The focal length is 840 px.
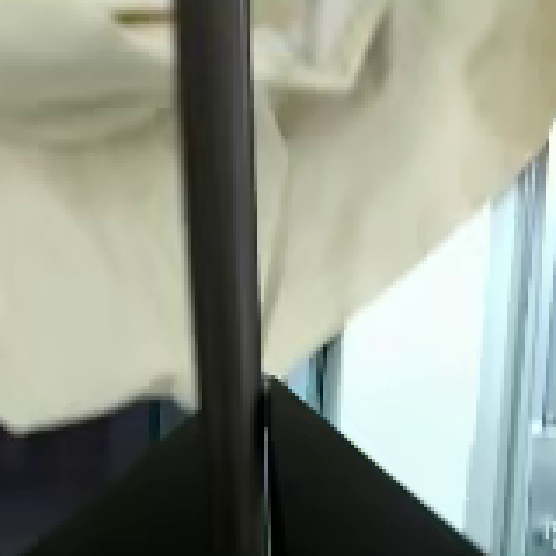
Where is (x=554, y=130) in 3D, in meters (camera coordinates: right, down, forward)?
(0.105, -0.056, 0.323)

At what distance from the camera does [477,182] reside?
0.318m

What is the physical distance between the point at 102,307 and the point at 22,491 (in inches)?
3.48

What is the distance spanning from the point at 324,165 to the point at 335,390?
0.085 metres

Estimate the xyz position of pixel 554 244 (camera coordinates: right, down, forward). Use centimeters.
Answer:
(10.9, -1.3, 33.7)

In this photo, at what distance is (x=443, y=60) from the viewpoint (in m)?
0.309

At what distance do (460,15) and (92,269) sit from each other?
0.170m

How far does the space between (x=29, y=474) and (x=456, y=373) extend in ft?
0.545

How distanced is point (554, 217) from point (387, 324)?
8.1 centimetres

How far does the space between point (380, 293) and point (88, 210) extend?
12.7 centimetres

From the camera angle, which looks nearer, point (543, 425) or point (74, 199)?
point (74, 199)

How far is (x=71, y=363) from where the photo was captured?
0.233m

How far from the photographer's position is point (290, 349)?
303 mm

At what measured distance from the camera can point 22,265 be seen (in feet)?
0.728

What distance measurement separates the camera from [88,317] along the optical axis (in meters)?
0.233

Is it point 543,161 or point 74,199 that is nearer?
point 74,199

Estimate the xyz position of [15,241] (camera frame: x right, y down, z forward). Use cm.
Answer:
(-7.0, -1.0, 22.0)

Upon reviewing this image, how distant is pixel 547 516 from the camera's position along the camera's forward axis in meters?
0.354

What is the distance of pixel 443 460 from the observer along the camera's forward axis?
13.18 inches

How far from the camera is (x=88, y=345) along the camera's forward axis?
0.770 feet
